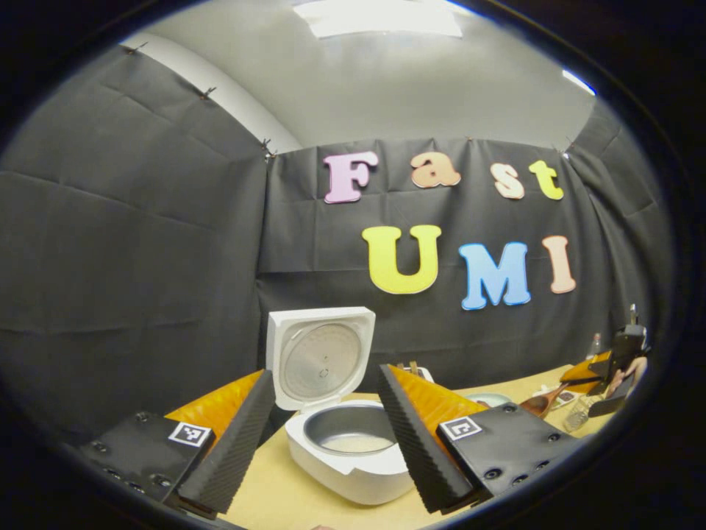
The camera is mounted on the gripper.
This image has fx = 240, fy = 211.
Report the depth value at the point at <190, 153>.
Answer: about 70.1 centimetres
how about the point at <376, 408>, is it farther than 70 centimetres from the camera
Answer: no
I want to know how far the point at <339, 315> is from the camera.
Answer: about 46.8 centimetres
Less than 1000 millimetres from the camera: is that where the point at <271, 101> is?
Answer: no
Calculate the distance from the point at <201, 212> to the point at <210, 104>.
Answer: about 69.8 centimetres
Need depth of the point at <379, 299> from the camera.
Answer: about 100.5 centimetres
